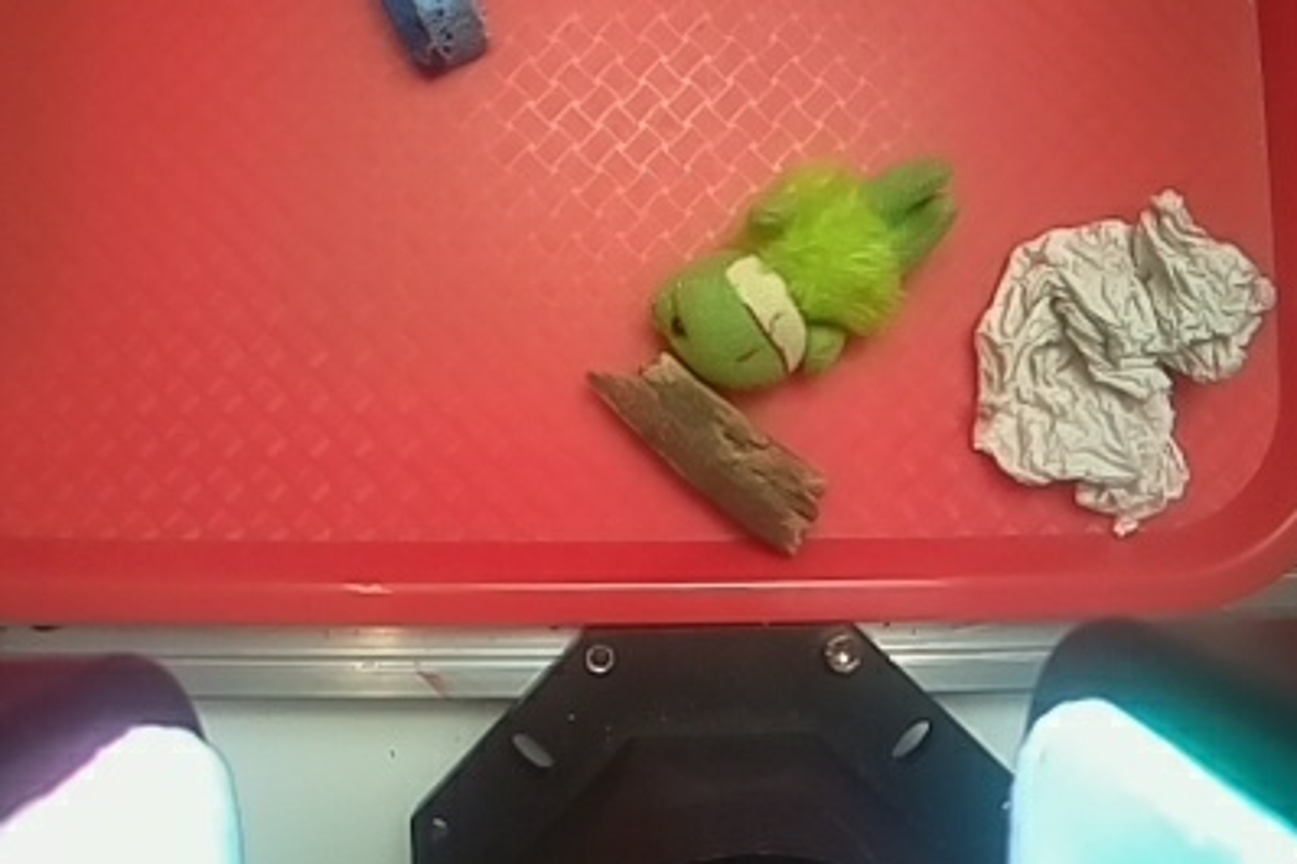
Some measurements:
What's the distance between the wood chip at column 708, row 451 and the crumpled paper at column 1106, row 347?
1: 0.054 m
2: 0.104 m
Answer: 2
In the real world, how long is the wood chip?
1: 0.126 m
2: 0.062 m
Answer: 2
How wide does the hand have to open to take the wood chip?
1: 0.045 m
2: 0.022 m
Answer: 2
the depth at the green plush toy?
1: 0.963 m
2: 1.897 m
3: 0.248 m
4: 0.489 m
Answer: 3
